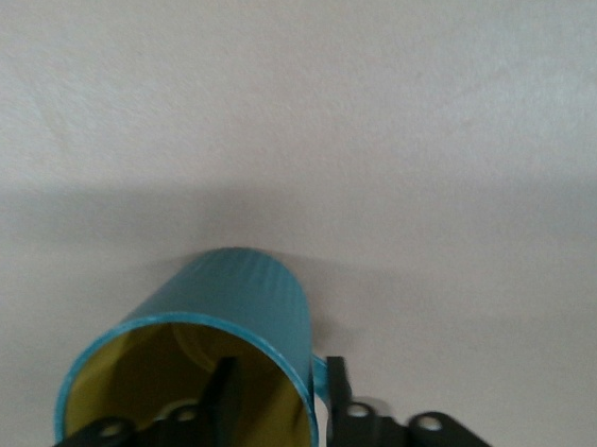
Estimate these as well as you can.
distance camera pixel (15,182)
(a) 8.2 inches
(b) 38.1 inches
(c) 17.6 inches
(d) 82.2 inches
(a) 8.2 inches
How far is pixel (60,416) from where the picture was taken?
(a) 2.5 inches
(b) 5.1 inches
(b) 5.1 inches
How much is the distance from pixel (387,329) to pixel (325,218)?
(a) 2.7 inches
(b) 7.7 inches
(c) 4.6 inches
(a) 2.7 inches
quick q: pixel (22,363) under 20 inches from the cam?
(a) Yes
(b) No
(a) Yes
